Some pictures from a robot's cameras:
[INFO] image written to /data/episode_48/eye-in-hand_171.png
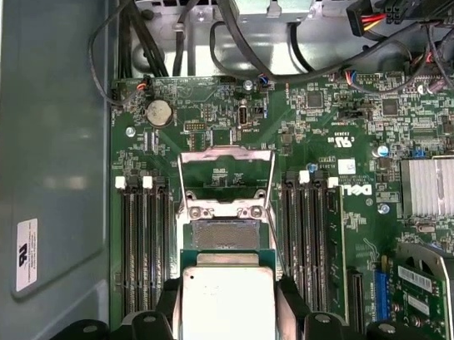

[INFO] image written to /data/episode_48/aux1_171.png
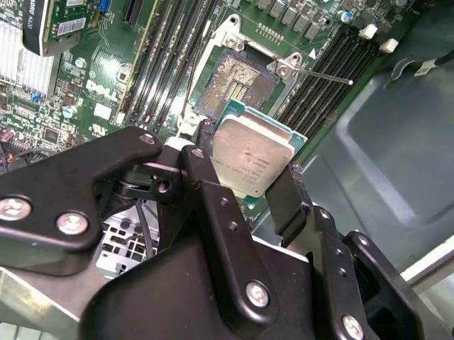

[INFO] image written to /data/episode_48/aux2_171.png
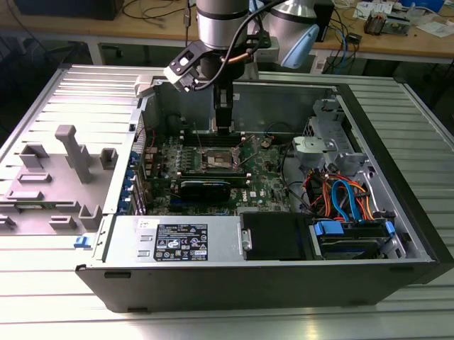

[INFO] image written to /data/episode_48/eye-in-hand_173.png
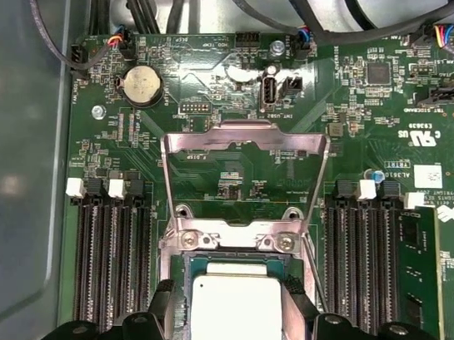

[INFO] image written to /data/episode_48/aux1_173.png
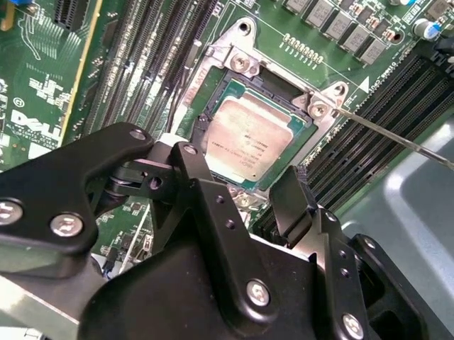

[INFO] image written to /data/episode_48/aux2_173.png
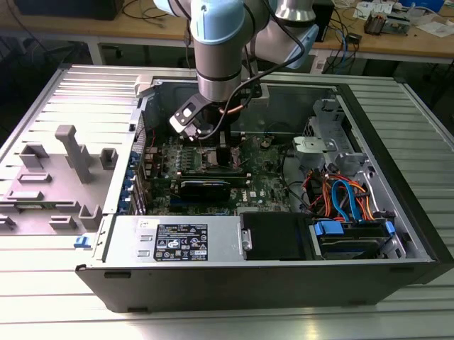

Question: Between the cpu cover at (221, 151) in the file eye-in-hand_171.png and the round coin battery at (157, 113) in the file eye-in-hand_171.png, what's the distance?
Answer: My estimate is 2.3 in.

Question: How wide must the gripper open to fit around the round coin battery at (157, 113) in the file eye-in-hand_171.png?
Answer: The round coin battery at (157, 113) in the file eye-in-hand_171.png: about 0.9 in.

